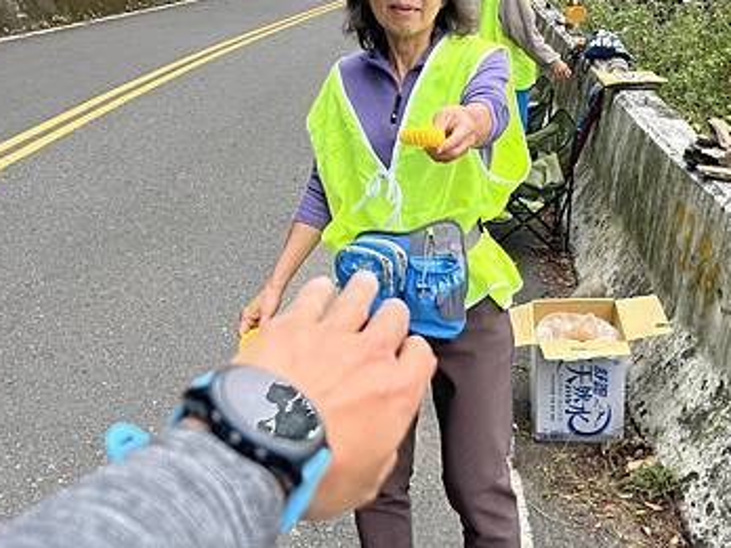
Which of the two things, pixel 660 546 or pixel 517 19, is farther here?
pixel 517 19

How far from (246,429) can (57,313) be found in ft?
13.0

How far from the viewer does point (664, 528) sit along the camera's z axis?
3005 mm

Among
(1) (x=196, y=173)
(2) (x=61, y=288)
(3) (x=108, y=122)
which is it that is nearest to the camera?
(2) (x=61, y=288)

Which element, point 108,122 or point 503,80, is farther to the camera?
point 108,122

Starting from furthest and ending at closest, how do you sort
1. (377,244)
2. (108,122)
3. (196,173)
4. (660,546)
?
(108,122)
(196,173)
(660,546)
(377,244)

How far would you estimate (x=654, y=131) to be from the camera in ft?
14.2

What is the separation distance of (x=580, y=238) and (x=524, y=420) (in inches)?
73.6

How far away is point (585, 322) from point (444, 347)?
1.46 m

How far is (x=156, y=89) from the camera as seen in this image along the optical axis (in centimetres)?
964

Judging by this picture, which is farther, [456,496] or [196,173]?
[196,173]

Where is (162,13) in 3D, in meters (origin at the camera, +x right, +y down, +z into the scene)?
(-3.65, -4.72, 16.79)

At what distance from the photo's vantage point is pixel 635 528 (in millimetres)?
3036

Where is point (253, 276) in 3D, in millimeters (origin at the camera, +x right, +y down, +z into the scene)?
(-608, 11, 5034)

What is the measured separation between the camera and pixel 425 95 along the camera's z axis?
2220 millimetres

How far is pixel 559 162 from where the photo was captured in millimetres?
5559

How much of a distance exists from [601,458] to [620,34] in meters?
5.64

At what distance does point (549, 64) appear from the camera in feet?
19.0

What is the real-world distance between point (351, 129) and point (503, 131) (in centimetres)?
38

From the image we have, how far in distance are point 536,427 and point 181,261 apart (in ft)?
8.13

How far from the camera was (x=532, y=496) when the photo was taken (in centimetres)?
326

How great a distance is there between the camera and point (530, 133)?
19.6 feet

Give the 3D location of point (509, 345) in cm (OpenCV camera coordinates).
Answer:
(39, 19, 242)
